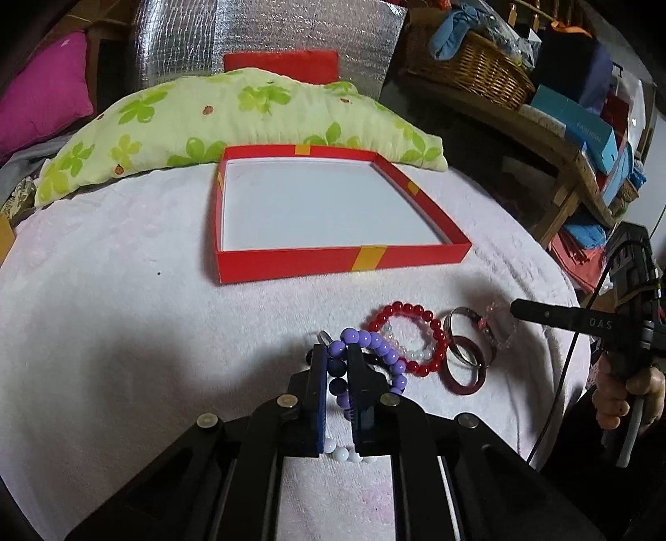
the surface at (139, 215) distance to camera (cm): 23.1
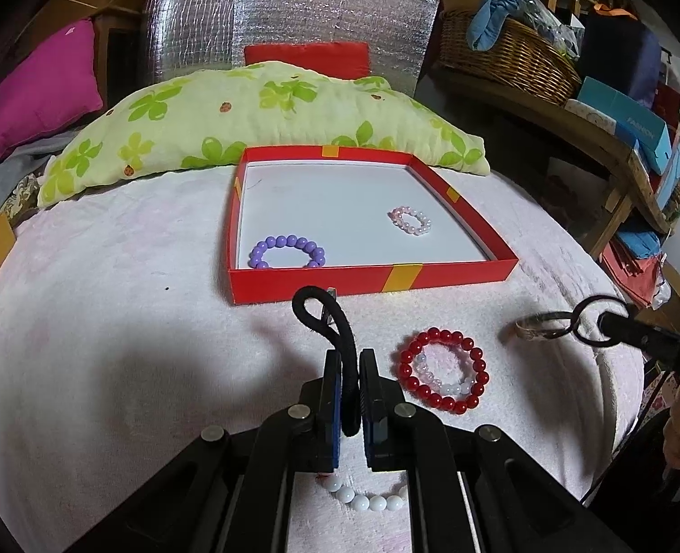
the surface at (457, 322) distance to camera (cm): 20.5
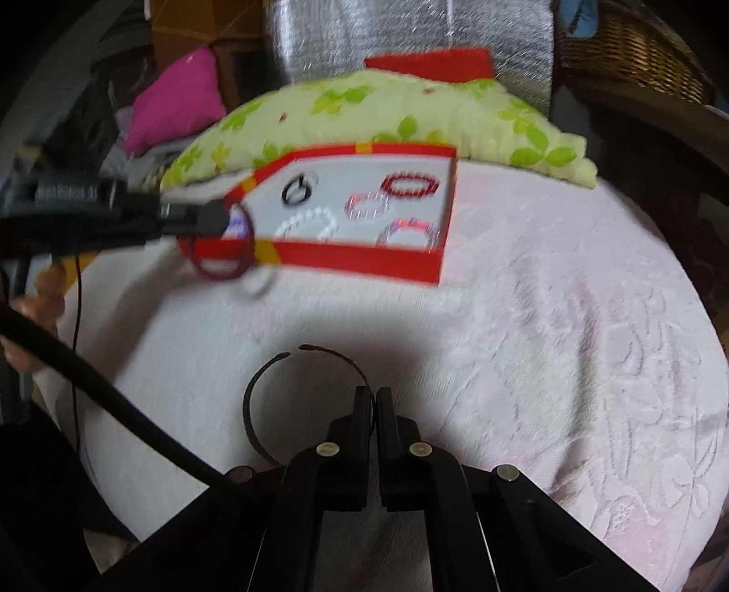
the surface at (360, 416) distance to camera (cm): 9.5
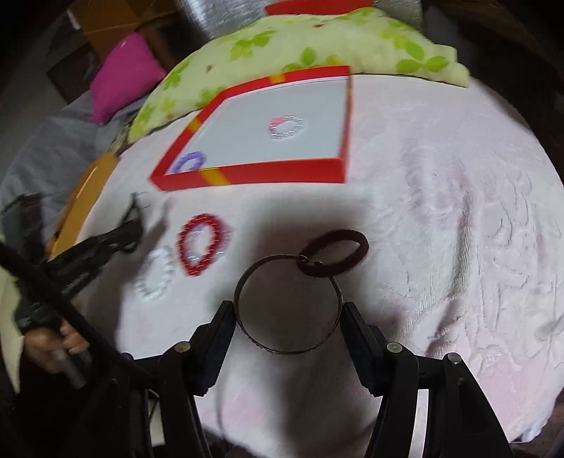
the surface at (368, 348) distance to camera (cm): 7.5
